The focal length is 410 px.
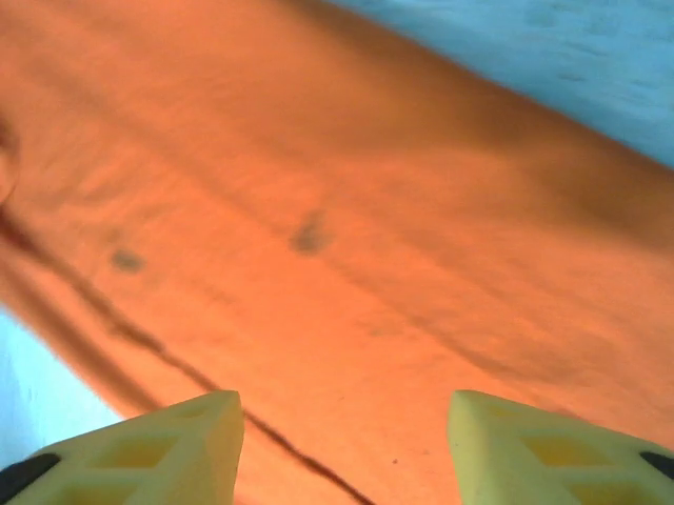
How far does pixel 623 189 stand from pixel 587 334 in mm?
48

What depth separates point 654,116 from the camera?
109 millimetres

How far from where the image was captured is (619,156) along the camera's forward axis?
11.5 centimetres

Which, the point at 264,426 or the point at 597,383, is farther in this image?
the point at 264,426

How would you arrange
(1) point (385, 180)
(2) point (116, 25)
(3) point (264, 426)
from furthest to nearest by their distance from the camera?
1. (3) point (264, 426)
2. (2) point (116, 25)
3. (1) point (385, 180)

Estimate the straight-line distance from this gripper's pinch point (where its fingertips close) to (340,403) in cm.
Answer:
10.4

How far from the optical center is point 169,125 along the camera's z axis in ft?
0.590

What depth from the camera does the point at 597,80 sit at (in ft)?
0.367

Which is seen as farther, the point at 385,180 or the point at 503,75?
the point at 385,180

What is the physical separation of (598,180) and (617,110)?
1.9cm

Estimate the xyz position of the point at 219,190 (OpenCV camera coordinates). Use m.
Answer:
(-0.052, -0.029, 0.180)

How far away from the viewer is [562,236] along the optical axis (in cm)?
12.9

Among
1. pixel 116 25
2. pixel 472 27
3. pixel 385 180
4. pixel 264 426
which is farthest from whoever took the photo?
pixel 264 426

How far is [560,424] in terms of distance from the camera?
0.234 feet

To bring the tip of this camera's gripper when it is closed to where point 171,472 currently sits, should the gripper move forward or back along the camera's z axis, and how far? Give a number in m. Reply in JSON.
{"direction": "back", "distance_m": 0.035}

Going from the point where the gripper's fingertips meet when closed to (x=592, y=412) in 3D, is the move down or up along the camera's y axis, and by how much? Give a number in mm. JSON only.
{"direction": "down", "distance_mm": 20}

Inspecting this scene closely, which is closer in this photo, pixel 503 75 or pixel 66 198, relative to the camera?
pixel 503 75

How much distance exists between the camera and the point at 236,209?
0.180 metres

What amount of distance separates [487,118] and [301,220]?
78mm

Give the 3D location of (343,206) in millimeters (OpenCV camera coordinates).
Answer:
(2, -19, 157)

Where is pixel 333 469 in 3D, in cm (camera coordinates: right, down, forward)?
(-0.3, 10.9, 20.9)

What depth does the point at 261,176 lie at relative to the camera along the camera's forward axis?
0.168 metres

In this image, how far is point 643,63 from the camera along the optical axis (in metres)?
0.107

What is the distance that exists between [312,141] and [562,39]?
85 mm

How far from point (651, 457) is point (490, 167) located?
0.091 metres

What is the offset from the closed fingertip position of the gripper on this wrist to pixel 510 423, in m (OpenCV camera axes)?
(0.029, -0.005, -0.021)

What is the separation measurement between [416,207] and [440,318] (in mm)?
43
